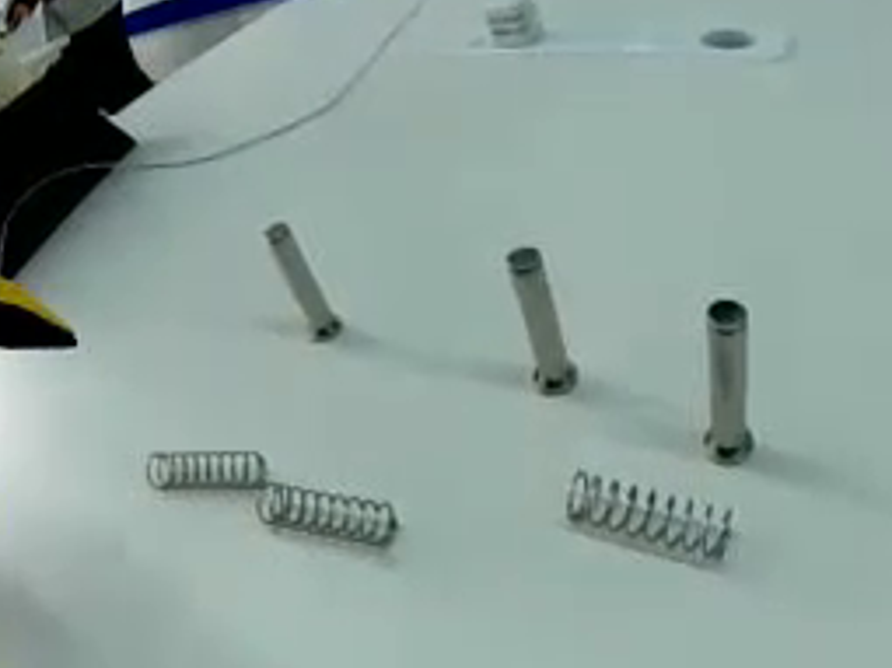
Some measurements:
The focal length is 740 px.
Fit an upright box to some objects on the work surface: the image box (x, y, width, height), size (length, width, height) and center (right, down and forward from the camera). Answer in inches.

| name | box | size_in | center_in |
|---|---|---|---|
| metal cylindrical pin | [703, 301, 53, 164] | [0.6, 0.4, 2.2] | [3.3, 0.6, 8.2] |

